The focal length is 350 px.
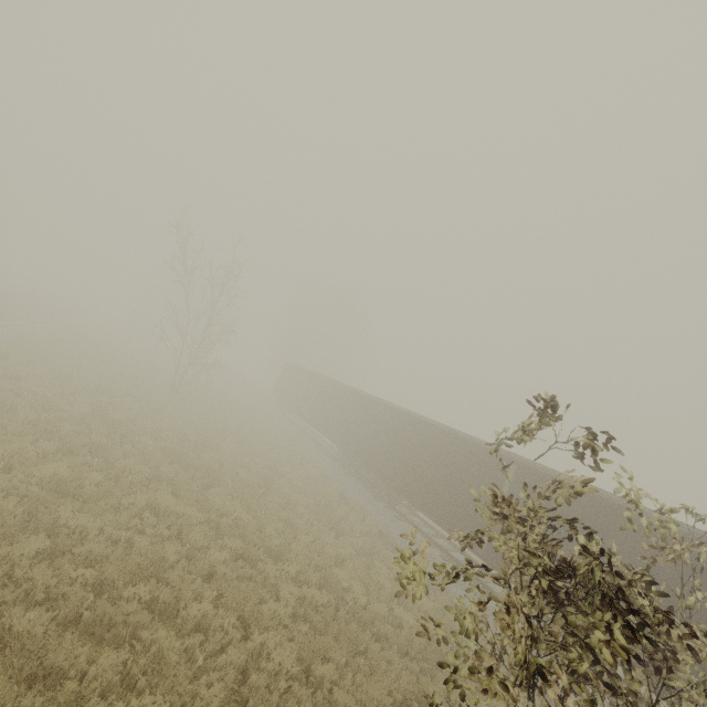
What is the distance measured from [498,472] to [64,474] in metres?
13.4

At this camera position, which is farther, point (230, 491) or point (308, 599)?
point (230, 491)

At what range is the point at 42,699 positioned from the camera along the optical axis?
4234 mm

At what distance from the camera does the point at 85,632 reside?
565cm

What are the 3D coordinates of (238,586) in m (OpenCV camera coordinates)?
(-2.52, 5.07, 7.70)

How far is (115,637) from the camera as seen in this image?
569 cm

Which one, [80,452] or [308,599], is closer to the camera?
[308,599]

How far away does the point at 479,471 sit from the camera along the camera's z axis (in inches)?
547

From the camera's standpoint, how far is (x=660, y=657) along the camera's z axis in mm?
3617

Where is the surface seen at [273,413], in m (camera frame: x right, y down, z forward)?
(-7.48, 5.62, 33.00)

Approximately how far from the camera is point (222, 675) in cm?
566

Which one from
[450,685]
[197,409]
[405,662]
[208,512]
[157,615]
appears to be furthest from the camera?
[197,409]

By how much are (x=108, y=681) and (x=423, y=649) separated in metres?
6.64

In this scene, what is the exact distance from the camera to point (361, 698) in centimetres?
631

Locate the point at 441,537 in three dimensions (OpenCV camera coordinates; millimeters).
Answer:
(4185, 8764, 16844)

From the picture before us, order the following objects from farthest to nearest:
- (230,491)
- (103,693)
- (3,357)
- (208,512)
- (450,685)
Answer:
1. (3,357)
2. (230,491)
3. (208,512)
4. (103,693)
5. (450,685)

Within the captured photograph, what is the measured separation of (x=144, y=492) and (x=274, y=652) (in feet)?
19.5

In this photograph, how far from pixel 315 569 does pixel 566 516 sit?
7.87 m

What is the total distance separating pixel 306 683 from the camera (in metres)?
6.55

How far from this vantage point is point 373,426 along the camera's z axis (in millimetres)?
20391

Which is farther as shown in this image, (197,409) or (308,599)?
(197,409)

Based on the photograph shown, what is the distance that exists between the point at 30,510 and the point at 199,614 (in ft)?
13.2

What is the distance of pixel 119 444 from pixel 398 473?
11.8 metres
